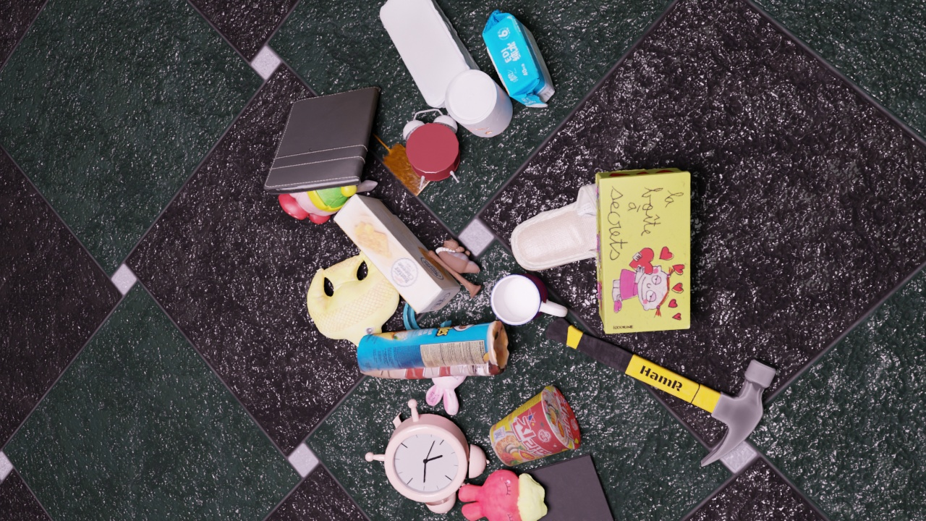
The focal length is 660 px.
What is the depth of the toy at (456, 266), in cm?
105.7
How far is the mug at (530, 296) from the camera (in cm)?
100.6
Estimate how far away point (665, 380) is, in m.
0.965
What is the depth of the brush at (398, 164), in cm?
109.9
